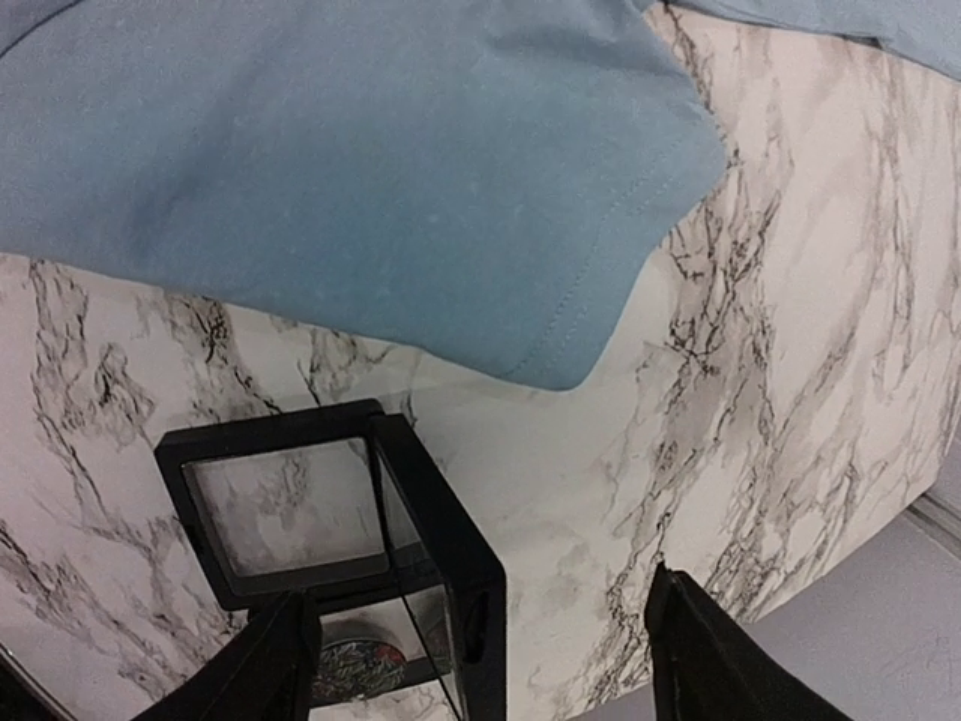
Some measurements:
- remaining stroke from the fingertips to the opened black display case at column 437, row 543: 7 millimetres
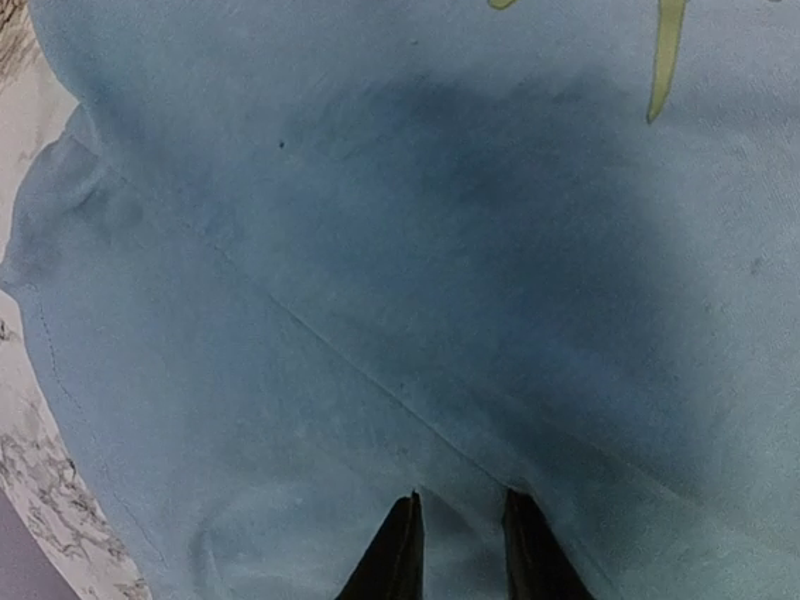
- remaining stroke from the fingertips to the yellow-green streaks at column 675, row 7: 10 millimetres
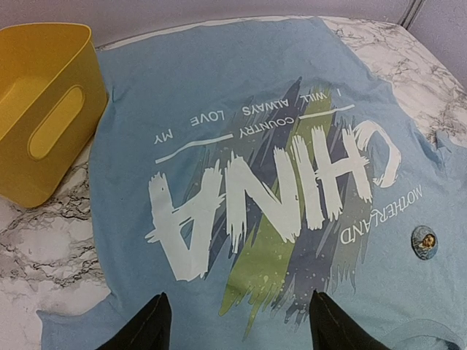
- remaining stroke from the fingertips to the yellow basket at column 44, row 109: 112 millimetres
